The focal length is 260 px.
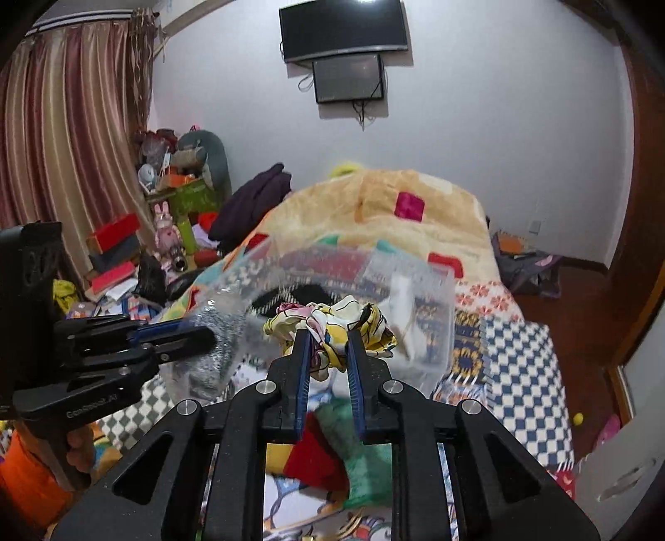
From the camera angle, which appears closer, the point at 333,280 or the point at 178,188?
the point at 333,280

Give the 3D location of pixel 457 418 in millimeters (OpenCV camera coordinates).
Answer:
(41, 44, 63)

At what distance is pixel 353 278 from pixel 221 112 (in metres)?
1.793

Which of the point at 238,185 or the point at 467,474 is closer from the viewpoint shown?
the point at 467,474

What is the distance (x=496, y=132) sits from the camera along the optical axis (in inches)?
42.12

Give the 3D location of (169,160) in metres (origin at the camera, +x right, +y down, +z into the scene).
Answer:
(-1.152, -0.859, 1.509)

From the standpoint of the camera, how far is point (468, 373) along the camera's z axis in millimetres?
243

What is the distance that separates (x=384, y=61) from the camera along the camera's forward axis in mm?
1052

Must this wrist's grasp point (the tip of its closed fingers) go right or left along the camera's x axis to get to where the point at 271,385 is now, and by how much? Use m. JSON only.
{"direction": "left", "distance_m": 0.019}

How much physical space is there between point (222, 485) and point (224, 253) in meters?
1.007

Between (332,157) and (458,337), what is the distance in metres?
1.466

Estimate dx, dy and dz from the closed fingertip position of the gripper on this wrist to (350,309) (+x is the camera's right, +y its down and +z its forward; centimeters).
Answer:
(1.2, -1.9, 0.4)

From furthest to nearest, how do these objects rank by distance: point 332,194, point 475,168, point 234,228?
point 475,168
point 234,228
point 332,194

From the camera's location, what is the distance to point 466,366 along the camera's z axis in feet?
0.826

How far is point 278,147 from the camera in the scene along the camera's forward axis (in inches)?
61.07

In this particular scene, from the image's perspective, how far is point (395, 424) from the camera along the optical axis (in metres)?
0.067

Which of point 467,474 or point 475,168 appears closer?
point 467,474

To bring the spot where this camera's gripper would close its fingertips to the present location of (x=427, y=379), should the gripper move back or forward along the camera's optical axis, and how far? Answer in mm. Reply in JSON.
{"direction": "forward", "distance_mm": 54}

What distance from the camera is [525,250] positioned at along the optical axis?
1084mm

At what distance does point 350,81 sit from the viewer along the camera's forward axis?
3.687ft

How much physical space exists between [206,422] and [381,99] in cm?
155.4

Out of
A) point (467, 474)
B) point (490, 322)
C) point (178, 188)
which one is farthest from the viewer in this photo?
point (178, 188)

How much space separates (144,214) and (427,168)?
76.46 inches

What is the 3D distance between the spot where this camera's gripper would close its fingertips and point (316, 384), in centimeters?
14.2

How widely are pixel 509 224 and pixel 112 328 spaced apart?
1857 mm

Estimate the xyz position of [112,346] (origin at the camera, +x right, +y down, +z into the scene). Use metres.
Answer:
(-0.153, 0.051, 0.133)

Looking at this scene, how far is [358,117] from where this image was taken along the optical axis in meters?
1.304
